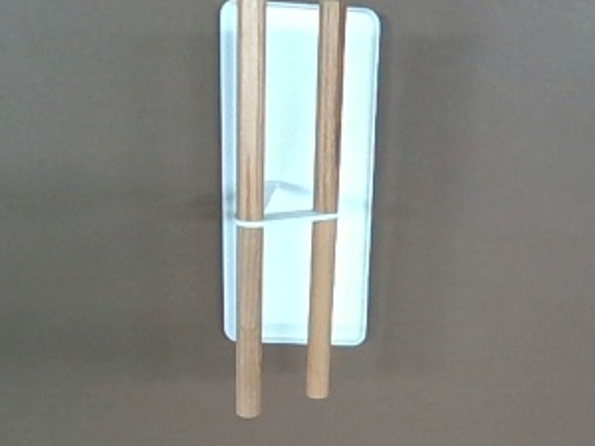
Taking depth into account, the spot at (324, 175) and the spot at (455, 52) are 152 millimetres apart.
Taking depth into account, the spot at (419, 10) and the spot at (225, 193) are 183 millimetres apart.
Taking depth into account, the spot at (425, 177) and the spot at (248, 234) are 165 millimetres apart.
